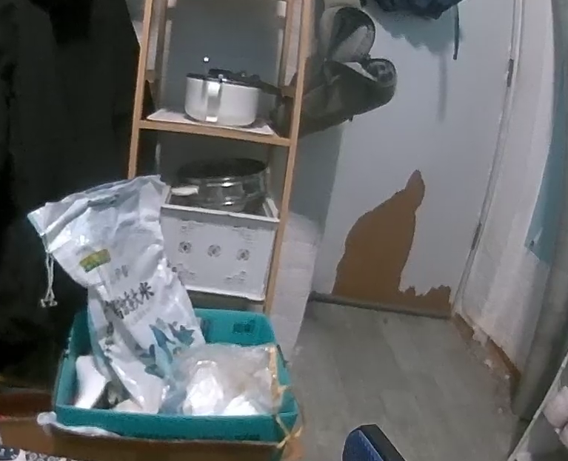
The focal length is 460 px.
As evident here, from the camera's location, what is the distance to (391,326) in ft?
5.78

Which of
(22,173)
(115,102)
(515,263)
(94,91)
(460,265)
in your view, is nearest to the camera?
(22,173)

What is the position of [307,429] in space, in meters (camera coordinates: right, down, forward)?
(0.080, 0.510, 1.118)

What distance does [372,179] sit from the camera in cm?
170.3

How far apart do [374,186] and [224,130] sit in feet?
3.28

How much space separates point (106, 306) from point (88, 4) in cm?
60.5

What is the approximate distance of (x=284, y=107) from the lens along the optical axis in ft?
3.09

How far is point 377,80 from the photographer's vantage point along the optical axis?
826mm

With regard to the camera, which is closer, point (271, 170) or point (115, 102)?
point (115, 102)

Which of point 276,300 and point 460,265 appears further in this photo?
point 460,265

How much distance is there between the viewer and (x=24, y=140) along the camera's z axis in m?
0.59

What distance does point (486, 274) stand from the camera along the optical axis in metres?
1.78

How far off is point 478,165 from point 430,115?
0.30m

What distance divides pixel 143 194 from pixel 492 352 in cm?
154.6

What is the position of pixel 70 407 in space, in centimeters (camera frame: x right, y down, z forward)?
(-27.8, 23.4, 52.6)

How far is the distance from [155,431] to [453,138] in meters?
1.55

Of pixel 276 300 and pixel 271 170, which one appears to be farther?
pixel 276 300

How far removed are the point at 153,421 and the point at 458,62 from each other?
162.9 centimetres

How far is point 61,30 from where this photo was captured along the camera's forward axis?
0.71 m

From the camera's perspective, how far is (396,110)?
162.8cm

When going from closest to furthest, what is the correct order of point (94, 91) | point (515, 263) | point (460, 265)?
point (94, 91) → point (515, 263) → point (460, 265)

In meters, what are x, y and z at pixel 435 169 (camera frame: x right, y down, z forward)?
(0.603, -0.247, 1.724)

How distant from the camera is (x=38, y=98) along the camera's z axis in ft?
1.97
